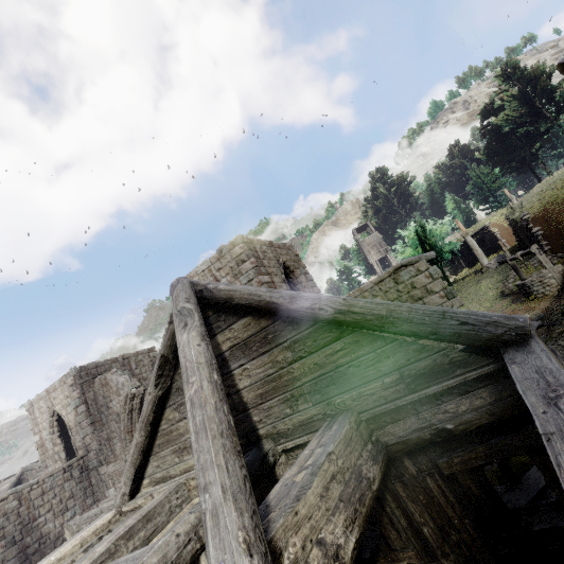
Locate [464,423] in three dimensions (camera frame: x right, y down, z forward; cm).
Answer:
(232, 179, 452)

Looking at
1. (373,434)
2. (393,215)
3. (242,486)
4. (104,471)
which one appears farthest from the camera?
(393,215)

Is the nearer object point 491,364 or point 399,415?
point 491,364

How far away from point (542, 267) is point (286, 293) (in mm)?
18788

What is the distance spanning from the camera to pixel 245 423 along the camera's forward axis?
20.1 feet

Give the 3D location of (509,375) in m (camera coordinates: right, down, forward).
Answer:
(2.76, 1.13, 4.30)

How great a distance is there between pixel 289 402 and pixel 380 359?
1.69 meters

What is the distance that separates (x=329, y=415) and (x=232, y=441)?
2428 mm

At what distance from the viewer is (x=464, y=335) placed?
427 centimetres

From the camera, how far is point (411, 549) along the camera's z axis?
5238 mm

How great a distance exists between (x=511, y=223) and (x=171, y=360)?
2792 cm

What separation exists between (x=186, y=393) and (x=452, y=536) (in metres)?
4.27

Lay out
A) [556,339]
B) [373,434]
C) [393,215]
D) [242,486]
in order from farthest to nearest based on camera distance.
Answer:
1. [393,215]
2. [556,339]
3. [373,434]
4. [242,486]

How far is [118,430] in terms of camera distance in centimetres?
1845

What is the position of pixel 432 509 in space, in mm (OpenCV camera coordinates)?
(2085, 3167, 5026)

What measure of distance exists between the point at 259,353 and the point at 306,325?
1054 mm

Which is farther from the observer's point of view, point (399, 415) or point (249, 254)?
point (249, 254)

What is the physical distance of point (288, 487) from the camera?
3.63 m

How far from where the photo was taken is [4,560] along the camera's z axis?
1462cm

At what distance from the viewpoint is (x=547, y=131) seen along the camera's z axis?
116 ft

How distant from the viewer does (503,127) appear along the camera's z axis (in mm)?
34685

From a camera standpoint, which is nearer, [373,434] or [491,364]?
[491,364]

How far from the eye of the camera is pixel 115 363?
21648mm
